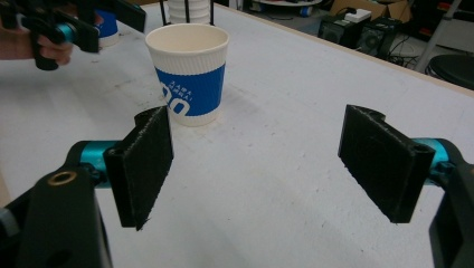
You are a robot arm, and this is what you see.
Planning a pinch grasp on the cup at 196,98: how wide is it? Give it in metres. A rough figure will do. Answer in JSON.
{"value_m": 0.06}
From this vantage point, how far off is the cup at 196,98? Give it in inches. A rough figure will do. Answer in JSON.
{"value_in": 10}
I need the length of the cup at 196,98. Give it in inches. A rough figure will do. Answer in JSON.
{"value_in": 4}
